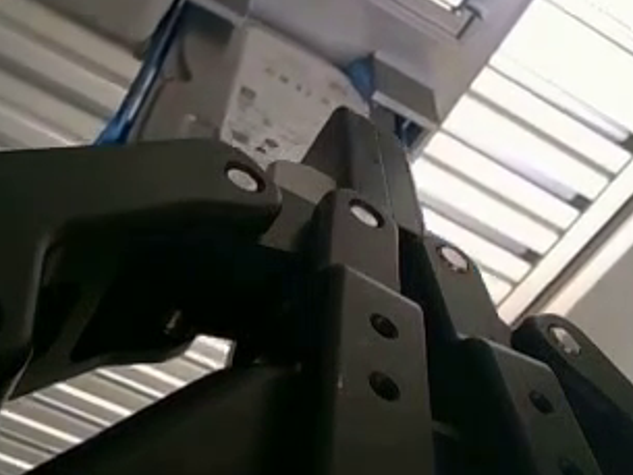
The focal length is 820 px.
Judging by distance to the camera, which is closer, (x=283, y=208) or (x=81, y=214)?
(x=81, y=214)

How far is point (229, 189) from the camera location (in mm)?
107

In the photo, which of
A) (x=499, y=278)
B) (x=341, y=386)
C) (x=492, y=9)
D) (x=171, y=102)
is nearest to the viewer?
(x=341, y=386)

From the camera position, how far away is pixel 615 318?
1286 mm

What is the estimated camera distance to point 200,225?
101 mm

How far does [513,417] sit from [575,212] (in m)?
0.350

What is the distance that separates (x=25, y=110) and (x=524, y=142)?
24.0cm

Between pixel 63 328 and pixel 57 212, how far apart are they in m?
0.015

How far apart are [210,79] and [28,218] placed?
21.4 cm

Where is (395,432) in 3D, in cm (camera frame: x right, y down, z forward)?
(0.7, 1.8, 7.7)

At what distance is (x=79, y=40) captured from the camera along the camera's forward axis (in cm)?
36.9

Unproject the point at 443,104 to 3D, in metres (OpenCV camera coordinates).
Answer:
(0.058, -0.062, 0.375)

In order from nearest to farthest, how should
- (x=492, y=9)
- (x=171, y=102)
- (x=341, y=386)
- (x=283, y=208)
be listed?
(x=341, y=386) → (x=283, y=208) → (x=171, y=102) → (x=492, y=9)

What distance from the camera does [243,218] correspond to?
105mm

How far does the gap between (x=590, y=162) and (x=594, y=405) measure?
0.316m

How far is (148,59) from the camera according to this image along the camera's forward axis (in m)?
0.282

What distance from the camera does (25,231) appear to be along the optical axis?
82mm

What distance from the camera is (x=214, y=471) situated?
0.073 m

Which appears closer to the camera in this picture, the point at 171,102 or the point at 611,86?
the point at 171,102

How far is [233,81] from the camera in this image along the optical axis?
0.298 m

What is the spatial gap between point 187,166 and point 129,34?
0.402 feet

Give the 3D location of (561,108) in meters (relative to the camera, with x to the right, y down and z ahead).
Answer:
(0.116, -0.061, 0.385)

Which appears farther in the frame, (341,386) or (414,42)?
(414,42)
